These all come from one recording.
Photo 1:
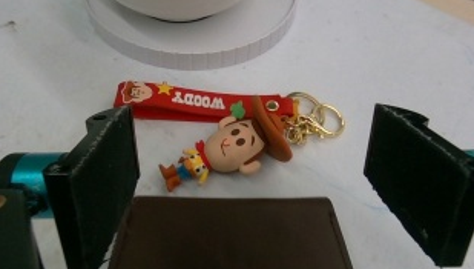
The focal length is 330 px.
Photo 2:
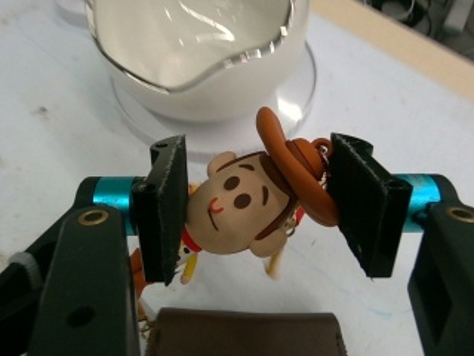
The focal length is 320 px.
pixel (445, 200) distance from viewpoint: 8.2 centimetres.
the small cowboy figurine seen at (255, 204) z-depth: 10.3 centimetres.
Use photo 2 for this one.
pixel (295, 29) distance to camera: 17.4 centimetres.
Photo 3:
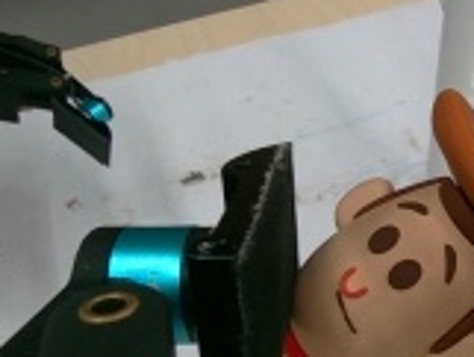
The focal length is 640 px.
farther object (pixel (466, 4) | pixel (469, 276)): Pixel (466, 4).
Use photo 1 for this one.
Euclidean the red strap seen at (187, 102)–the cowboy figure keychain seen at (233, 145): 4.7 centimetres.
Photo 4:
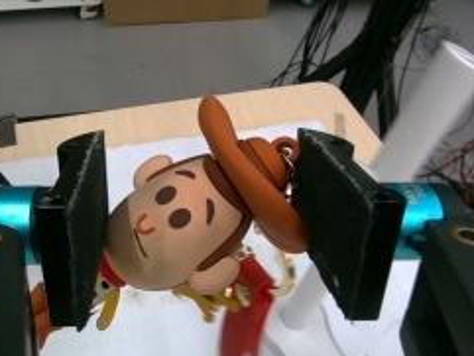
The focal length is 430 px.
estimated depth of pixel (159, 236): 10.1 centimetres.
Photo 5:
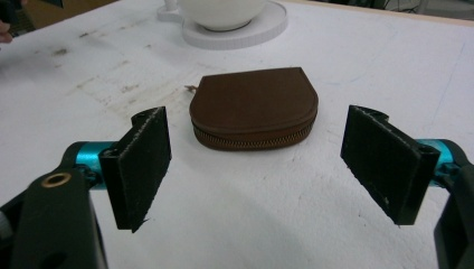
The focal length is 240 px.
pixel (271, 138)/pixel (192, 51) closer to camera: Pixel (271, 138).
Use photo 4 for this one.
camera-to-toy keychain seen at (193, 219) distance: 10.3 centimetres.
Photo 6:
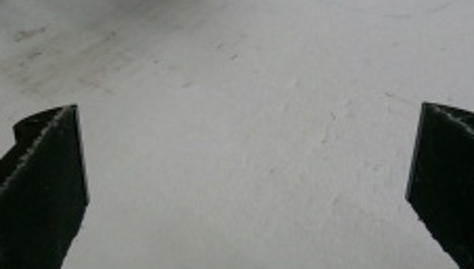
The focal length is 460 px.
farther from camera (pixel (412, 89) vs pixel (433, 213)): Pixel (412, 89).
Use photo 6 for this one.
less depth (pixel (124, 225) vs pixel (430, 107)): Pixel (430, 107).
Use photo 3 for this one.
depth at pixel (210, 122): 49.8 centimetres.
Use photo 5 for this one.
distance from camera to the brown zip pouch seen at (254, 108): 19.2 centimetres.
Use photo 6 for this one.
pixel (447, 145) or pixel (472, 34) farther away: Pixel (472, 34).
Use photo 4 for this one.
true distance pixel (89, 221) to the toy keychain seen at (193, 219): 2.5 centimetres.
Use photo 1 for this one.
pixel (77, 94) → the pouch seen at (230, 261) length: 14.7 centimetres.
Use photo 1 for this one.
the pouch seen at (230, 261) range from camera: 13.5 centimetres.
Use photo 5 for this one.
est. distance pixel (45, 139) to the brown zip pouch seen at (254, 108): 21.2 centimetres.
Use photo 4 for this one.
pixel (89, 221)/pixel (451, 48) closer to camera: Pixel (89, 221).
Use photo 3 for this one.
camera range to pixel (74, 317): 7.5 centimetres.
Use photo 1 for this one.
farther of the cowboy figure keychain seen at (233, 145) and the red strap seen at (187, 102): The red strap.
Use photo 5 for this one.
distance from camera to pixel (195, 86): 26.5 centimetres.
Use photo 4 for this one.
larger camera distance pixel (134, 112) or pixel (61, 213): Pixel (134, 112).
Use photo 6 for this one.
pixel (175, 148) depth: 20.4 centimetres.
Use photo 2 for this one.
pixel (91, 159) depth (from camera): 23.0 centimetres.
